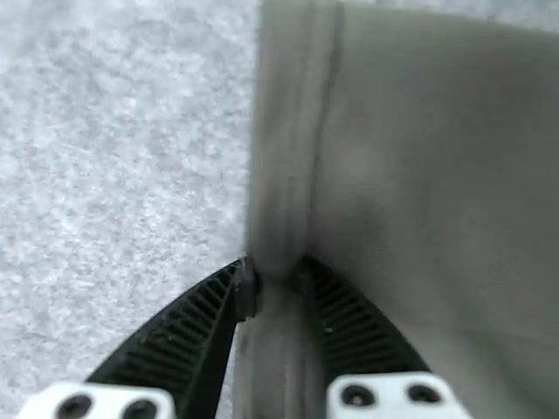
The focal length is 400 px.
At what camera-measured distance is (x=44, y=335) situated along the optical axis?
0.435 ft

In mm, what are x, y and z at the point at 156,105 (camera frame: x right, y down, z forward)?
(-30, -26, 105)

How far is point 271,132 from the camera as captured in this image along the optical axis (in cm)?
10.7

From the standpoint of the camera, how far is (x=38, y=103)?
0.346 ft

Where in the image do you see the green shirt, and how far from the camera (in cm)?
(419,175), 11.1 cm

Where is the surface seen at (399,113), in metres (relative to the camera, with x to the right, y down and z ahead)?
(0.034, -0.024, 0.105)

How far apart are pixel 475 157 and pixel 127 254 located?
0.341ft

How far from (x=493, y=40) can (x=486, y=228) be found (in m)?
0.051

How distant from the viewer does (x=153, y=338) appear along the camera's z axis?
0.090 m

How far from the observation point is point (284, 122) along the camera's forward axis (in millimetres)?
107

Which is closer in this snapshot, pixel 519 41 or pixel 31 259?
pixel 519 41

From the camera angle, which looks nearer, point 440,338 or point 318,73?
point 318,73

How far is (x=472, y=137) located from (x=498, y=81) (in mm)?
15

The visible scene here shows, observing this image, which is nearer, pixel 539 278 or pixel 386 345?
pixel 386 345

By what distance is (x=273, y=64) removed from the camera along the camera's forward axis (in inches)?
3.97

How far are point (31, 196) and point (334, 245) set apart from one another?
0.089 m

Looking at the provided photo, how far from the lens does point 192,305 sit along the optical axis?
3.95 inches

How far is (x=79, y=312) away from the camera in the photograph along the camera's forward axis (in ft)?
0.423
